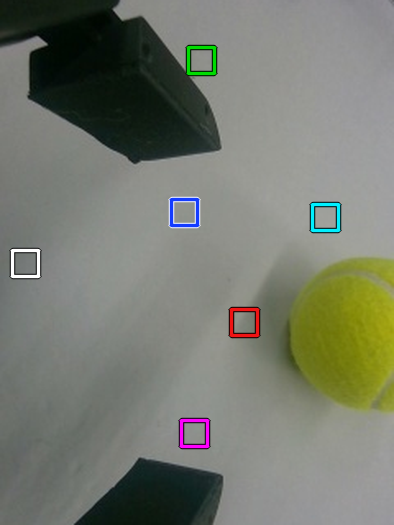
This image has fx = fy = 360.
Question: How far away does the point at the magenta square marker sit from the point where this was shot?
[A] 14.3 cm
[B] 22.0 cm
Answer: A

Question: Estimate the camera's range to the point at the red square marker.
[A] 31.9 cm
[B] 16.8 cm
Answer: B

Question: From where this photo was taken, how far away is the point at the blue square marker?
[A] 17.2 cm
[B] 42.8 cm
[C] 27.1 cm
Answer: A

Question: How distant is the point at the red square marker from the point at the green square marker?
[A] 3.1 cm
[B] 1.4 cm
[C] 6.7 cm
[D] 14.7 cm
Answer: D

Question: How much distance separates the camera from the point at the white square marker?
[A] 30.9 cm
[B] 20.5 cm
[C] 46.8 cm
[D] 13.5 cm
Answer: D

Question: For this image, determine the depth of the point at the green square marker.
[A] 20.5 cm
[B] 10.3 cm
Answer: A

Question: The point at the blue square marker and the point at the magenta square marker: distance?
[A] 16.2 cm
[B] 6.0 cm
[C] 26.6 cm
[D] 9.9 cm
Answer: D

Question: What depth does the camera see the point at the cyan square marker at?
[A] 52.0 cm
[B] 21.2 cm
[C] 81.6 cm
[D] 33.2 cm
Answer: B

